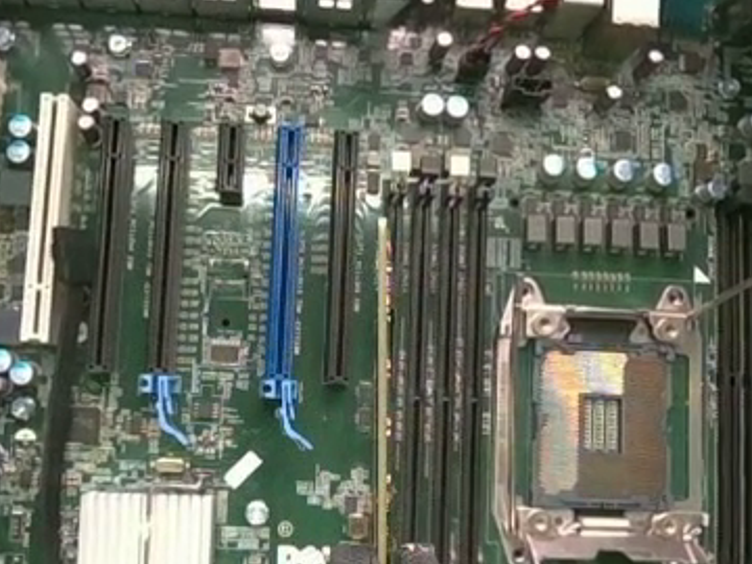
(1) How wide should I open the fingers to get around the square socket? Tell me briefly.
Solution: Probably around 4.8 cm.
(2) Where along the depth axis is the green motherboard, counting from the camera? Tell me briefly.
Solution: Depth: 28.9 cm.
